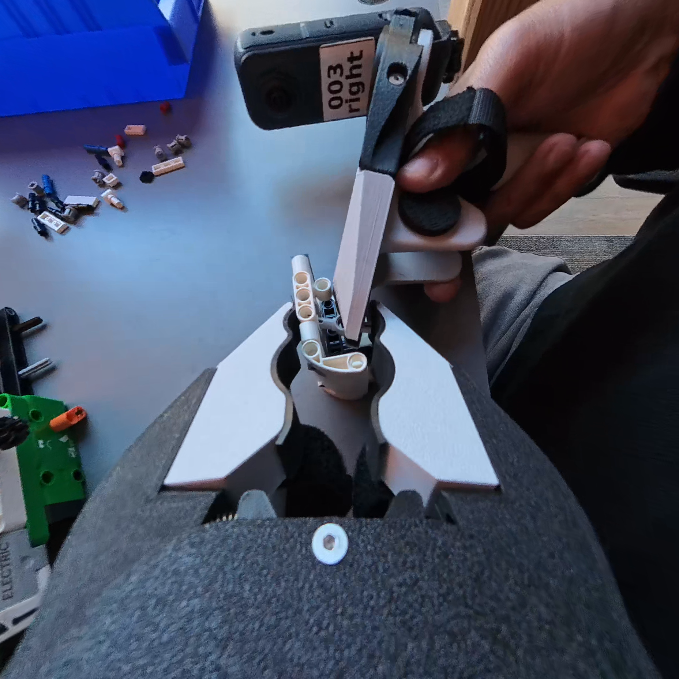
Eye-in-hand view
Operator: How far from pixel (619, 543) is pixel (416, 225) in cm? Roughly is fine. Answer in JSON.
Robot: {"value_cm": 17}
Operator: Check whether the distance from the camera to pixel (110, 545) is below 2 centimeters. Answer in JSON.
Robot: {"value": false}
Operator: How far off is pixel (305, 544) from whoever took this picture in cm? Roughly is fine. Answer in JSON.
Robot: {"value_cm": 5}
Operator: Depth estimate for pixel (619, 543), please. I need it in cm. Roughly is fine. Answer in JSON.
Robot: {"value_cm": 13}
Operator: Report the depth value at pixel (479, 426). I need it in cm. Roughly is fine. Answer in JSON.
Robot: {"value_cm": 8}
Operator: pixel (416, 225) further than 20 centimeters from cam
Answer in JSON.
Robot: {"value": false}
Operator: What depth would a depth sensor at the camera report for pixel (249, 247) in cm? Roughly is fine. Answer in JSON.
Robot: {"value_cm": 20}
